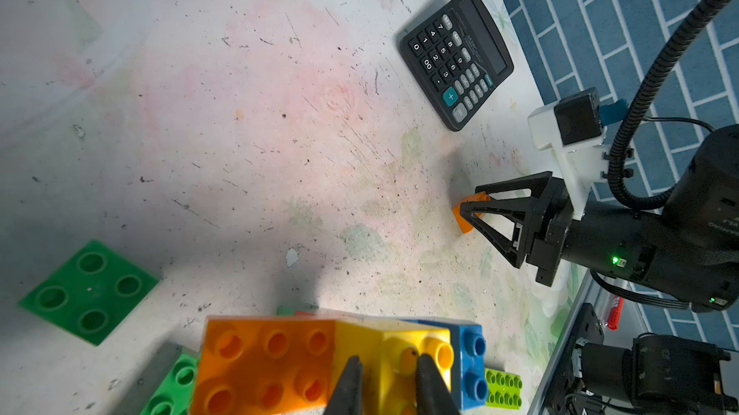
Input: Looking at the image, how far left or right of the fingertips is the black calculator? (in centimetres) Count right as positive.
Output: 8.0
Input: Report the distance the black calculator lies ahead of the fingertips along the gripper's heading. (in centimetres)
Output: 31.6
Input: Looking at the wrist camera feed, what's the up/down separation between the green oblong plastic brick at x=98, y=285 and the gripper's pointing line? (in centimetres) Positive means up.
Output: 0.3
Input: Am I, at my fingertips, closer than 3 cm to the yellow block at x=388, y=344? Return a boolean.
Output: true
